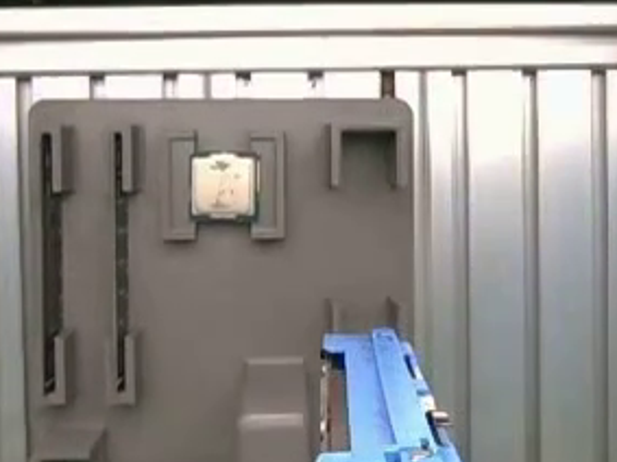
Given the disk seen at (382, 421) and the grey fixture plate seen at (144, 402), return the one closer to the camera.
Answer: Going with the disk.
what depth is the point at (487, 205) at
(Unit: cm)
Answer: Close to 48.1 cm.
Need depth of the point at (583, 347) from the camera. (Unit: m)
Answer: Estimated at 0.487 m.
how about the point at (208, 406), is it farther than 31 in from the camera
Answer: no
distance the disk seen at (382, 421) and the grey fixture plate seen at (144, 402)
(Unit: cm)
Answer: About 32.7 cm apart.
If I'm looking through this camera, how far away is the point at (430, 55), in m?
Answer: About 0.474 m.
